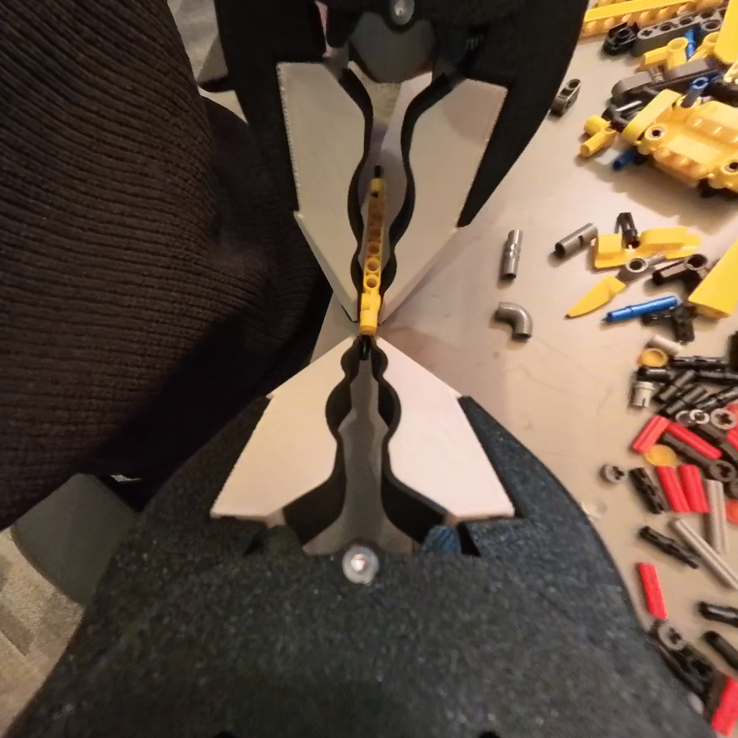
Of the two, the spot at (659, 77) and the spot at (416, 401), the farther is the spot at (659, 77).
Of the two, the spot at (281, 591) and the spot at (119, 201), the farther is the spot at (119, 201).
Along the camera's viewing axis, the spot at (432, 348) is 0.158 m out.
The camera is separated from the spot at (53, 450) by 0.140 m.
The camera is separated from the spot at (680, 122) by 0.137 m.
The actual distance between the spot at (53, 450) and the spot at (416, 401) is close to 0.166 m.
